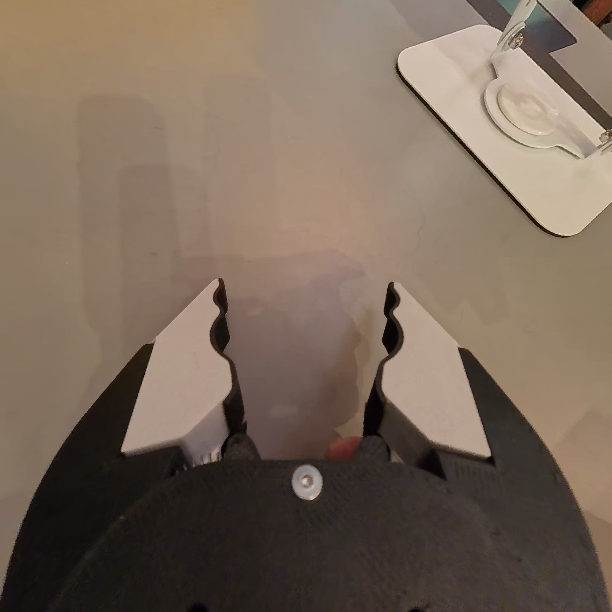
What's the as-the-crow-flies distance from the plain grey tabletop at x=232, y=149 to the surface at x=120, y=116? I need it in mm. approx. 74 mm
Please determine how far apart the surface at x=297, y=318 and the surface at x=274, y=54 are. I need it in mm. approx. 226 mm
The plain grey tabletop at x=232, y=149 vs the surface at x=30, y=393: is the first one farther from the camera? Write 1 for yes and 0 for no. 1
How far is the surface at x=274, y=54 from where the picture was taken? I need it in mm. approx. 214 mm
Not the pixel distance, the real one: how far is the surface at x=30, y=393 from the surface at x=577, y=374? I need it in mm. approx. 322 mm
I'd like the distance from the camera to the surface at x=577, y=374. I need it in mm. approx. 178 mm
